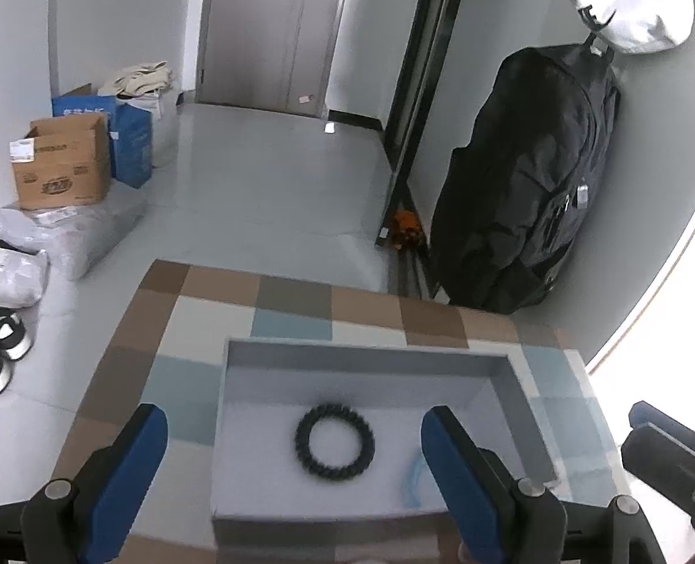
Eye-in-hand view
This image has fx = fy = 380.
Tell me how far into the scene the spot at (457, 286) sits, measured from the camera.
24 inches, roughly.

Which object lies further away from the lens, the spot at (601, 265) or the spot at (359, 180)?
That's the spot at (359, 180).

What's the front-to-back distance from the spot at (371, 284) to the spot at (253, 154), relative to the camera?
My estimate is 22 inches.

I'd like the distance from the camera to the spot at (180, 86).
That's 80 inches.

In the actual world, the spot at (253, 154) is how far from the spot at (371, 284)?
The distance is about 37 inches.

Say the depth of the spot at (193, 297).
The camera is 11 inches from the spot at (193, 297).

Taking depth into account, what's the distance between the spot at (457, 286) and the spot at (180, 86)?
Around 89 inches.

